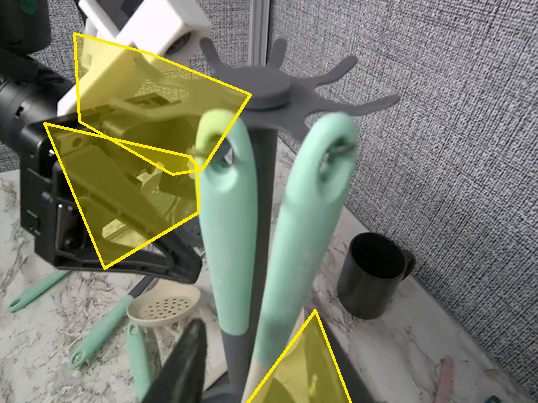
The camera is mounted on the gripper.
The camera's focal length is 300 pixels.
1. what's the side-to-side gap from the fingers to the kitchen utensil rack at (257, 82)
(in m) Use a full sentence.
The TCP must translate sideways to align with the kitchen utensil rack at (257, 82), by 0.001 m to the left.
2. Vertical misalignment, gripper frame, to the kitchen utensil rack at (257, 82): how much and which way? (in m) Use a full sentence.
In the gripper's frame, the kitchen utensil rack at (257, 82) sits relative to its pointing line, up or down, at 0.063 m up.
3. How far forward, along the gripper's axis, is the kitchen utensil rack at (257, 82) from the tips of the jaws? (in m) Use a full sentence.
Counting only the direction the gripper points, the kitchen utensil rack at (257, 82) is ahead of the jaw tips by 0.051 m.
